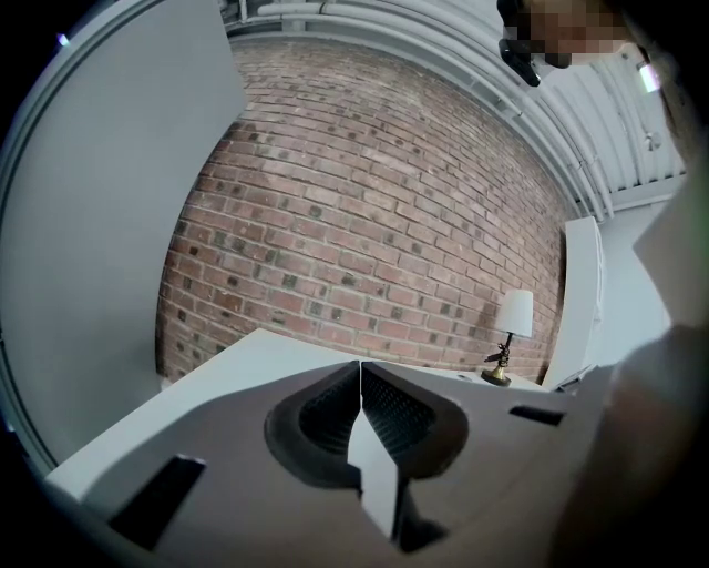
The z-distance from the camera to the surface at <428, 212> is 556 mm.
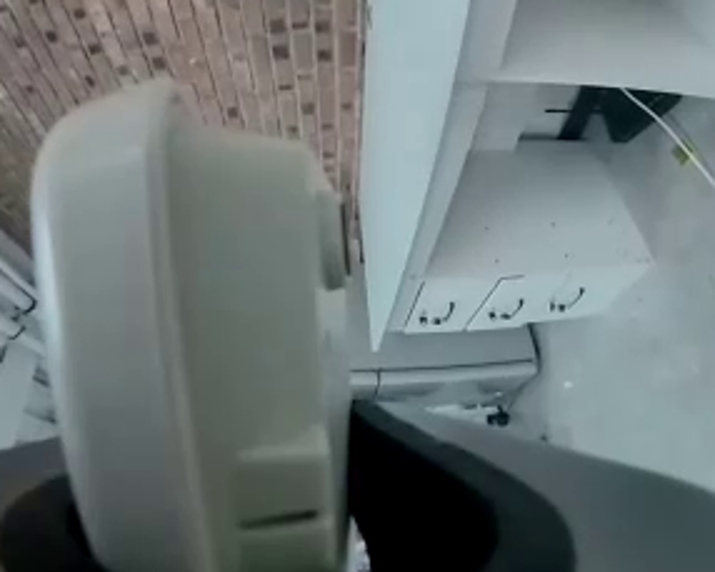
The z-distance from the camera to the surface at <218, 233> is 59 mm.
